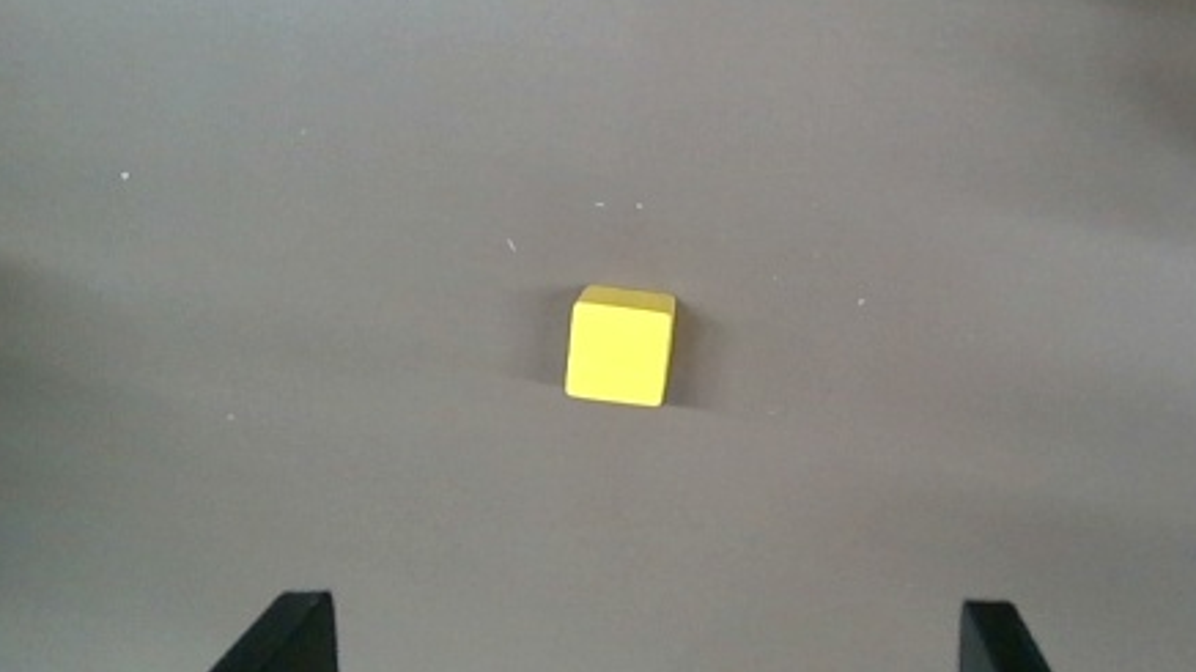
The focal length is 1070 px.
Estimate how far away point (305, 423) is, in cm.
60.1
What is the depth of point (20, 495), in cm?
61.5
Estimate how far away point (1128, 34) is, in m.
0.55
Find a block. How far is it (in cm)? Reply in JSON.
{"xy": [624, 344], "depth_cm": 54.1}
